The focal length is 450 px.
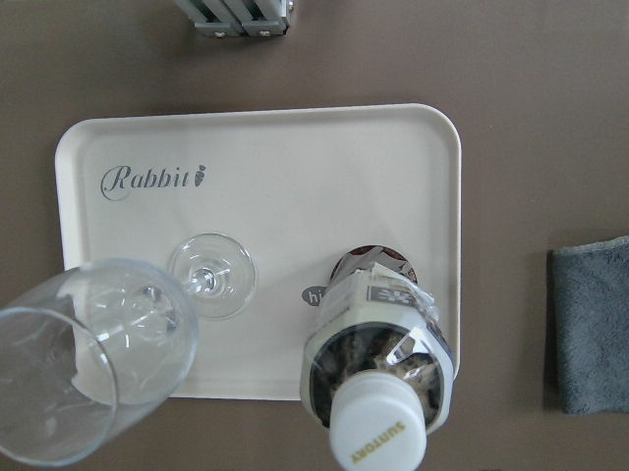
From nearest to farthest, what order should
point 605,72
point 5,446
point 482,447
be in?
1. point 5,446
2. point 605,72
3. point 482,447

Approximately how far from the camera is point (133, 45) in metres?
0.35

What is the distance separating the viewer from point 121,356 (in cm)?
18.6

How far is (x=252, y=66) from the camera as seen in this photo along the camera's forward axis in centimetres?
34.2

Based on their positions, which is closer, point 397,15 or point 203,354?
point 397,15

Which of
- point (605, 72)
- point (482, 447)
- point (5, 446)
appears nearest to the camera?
point (5, 446)

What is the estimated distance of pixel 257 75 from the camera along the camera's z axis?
34.2cm

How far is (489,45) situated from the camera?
32.4cm

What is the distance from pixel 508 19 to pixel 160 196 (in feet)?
0.95

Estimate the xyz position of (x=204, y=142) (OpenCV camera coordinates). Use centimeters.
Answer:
(-8.6, -7.1, 35.2)

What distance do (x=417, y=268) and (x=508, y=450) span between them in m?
0.16

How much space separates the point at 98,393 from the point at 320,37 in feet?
0.90

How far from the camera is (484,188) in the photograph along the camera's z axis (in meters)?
0.34

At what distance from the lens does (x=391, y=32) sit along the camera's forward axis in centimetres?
33.0

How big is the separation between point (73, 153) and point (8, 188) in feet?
0.21

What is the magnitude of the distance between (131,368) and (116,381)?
0.01 metres

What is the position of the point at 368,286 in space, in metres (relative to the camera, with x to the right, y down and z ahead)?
(0.027, 0.026, 0.230)

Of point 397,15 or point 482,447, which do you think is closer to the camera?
point 397,15

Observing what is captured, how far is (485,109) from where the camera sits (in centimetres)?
32.9

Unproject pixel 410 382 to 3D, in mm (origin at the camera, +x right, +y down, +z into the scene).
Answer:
(36, 57, 174)

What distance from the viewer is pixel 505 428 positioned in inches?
13.89

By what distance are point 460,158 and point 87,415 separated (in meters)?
0.28

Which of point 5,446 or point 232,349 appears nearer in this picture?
point 5,446
